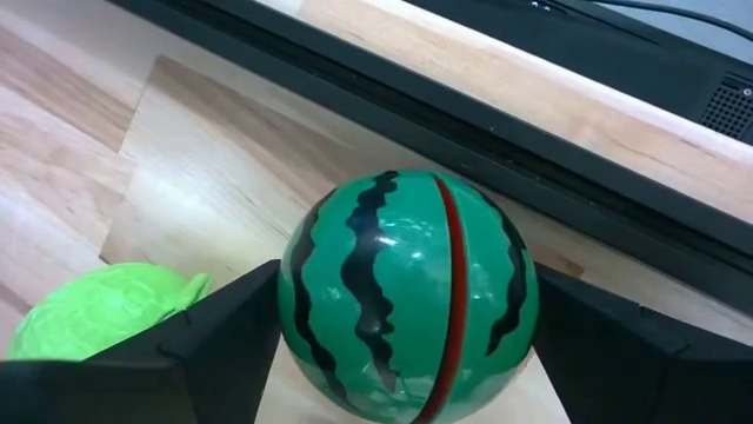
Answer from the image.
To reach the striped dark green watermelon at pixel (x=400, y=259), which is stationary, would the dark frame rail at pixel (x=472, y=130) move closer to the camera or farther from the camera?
closer
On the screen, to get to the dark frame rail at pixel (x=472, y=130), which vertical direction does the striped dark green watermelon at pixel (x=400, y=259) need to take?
up
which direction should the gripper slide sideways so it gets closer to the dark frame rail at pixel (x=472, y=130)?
right
